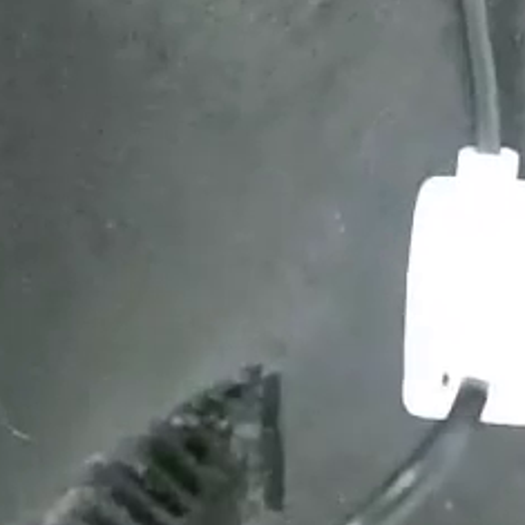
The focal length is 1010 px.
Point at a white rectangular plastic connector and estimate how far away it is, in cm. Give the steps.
Location: (483, 222)
Edges: (476, 378), (488, 155)
Span in pixels = sqrt((488 - 476)^2 + (378 - 155)^2) = 223 px
Real span ≈ 4.6 cm
Distance from the camera = focal length * real span / span in pixels = 1010 * 4.6 / 223 = 20.8 cm
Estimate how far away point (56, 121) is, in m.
0.21
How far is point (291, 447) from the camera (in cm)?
24.2
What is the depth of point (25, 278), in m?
0.23
